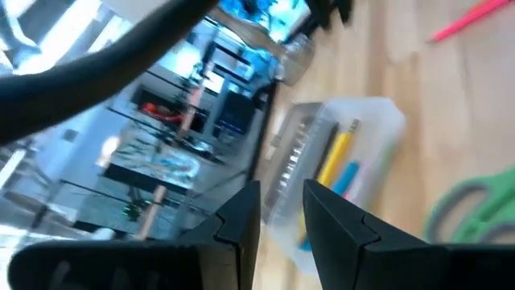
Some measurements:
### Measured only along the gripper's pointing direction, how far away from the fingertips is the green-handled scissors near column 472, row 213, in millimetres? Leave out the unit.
73

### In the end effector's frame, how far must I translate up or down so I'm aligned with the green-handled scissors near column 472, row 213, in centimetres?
6.0 down

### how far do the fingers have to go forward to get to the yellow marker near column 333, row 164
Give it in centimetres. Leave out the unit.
23.3

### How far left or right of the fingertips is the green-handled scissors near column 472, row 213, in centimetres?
15.4 right

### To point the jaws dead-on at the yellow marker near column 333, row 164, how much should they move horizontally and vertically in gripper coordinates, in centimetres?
9.1 right and 8.9 down

